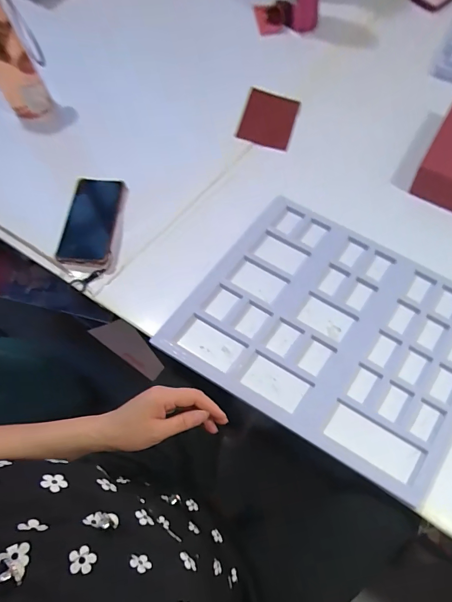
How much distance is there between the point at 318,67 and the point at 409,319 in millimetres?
754

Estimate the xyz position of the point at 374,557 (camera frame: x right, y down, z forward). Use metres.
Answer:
(0.206, 0.357, 0.396)

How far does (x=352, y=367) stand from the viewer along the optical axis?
484mm

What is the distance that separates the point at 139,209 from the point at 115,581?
1.851 ft

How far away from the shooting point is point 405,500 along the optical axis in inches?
14.65

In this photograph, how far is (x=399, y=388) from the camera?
18.05 inches

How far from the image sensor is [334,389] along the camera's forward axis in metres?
0.467

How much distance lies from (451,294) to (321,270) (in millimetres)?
214

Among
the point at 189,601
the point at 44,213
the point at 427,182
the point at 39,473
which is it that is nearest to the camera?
the point at 189,601

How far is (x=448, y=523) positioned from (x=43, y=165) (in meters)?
1.320

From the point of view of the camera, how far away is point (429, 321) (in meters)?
0.517

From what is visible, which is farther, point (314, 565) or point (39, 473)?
point (314, 565)

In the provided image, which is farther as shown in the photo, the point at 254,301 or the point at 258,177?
the point at 258,177

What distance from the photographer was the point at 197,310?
0.564 meters

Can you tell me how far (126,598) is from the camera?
0.643 feet

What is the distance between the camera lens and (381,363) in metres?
0.482

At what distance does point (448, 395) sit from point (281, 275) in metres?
0.312

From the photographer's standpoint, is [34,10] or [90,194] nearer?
[90,194]

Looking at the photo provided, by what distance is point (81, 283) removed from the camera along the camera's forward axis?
622 millimetres

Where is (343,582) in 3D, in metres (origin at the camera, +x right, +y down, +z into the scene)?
(0.158, 0.385, 0.388)

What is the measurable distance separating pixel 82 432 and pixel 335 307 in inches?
15.16

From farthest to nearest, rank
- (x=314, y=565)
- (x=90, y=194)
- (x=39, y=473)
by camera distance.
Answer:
(x=90, y=194), (x=314, y=565), (x=39, y=473)

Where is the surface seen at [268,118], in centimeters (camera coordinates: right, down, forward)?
(10.3, -34.0, 82.4)
